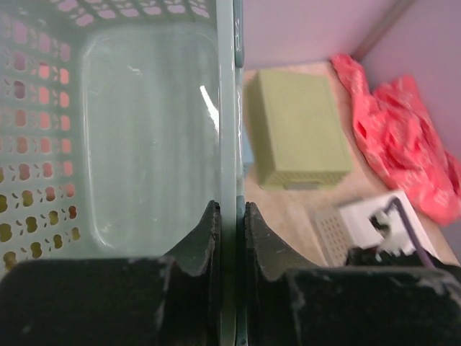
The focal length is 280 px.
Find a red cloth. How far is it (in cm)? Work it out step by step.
Pixel: (397, 140)
Endpoints: (359, 64), (446, 224)
Apparent size = sqrt((446 - 359)^2 + (224 - 64)^2) = 182 px
Physical size ≈ 49.4 cm
Distance = focal length * physical size / apparent size = 280 * 49.4 / 182 = 76.0 cm
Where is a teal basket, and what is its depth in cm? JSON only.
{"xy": [119, 132], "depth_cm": 26.2}
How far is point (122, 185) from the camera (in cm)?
26.4
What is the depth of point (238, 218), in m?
0.12
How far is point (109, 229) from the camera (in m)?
0.27
